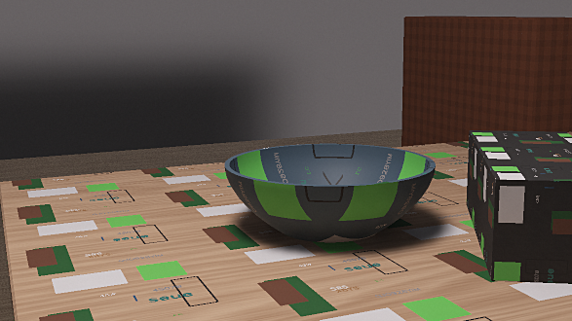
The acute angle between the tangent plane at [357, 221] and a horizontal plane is 48°.
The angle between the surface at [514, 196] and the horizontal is 90°.
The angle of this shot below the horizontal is 11°.
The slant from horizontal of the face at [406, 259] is 0°.
